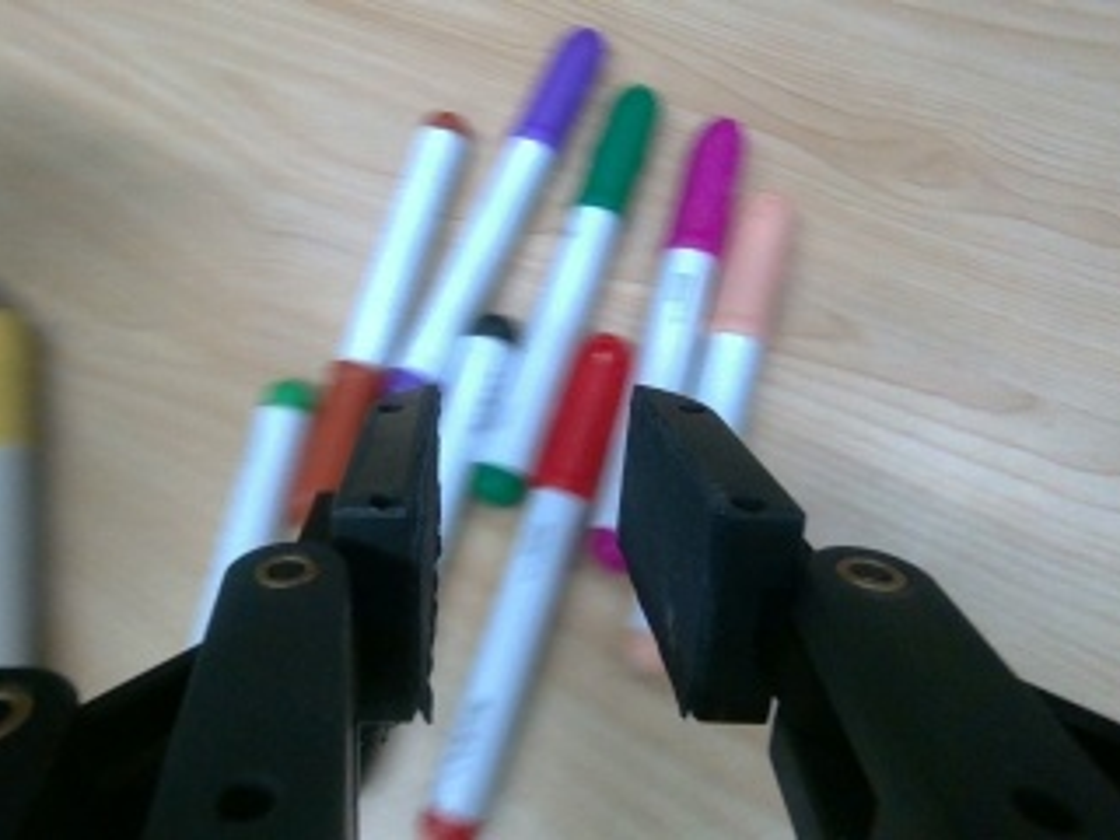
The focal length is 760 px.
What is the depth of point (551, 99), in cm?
23.1
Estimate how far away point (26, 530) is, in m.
0.226
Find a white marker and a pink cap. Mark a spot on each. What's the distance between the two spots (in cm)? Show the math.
White marker: at (281, 418), depth ≈ 21.4 cm
Pink cap: at (743, 313), depth ≈ 20.3 cm
Difference across the image ≈ 12.9 cm
Depth difference = 21.4 - 20.3 = 1.1 cm
Total distance = sqrt(difference across the image^2 + depth difference^2) = sqrt(12.9^2 + 1.1^2) = 12.9 cm
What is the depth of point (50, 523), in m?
0.231
